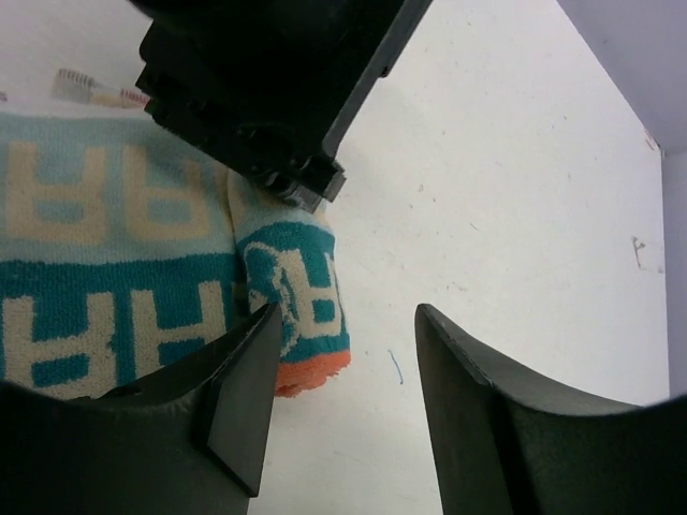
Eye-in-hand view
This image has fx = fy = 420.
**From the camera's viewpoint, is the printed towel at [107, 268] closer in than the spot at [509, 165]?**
yes

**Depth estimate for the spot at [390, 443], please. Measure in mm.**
255 mm

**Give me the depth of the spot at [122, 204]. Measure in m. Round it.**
0.17 m

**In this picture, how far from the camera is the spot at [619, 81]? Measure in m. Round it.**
0.65 m

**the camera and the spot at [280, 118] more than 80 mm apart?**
yes

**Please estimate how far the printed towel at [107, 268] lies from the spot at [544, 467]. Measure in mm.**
165 mm

